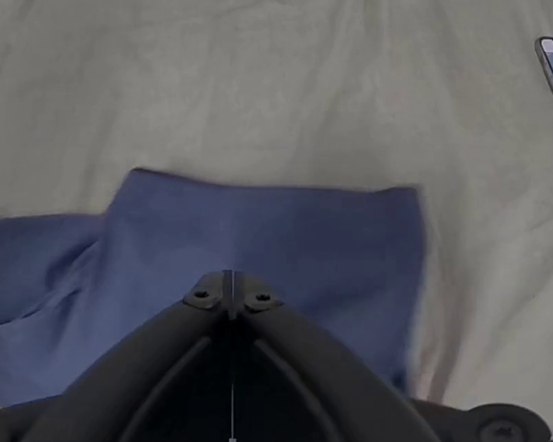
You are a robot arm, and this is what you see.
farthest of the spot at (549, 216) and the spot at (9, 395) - The spot at (549, 216)
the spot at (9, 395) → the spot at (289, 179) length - 23.0 cm
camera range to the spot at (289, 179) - 25.7 cm
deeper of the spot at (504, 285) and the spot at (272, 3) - The spot at (272, 3)
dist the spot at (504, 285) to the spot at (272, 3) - 29.3 cm
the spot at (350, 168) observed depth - 25.7 cm
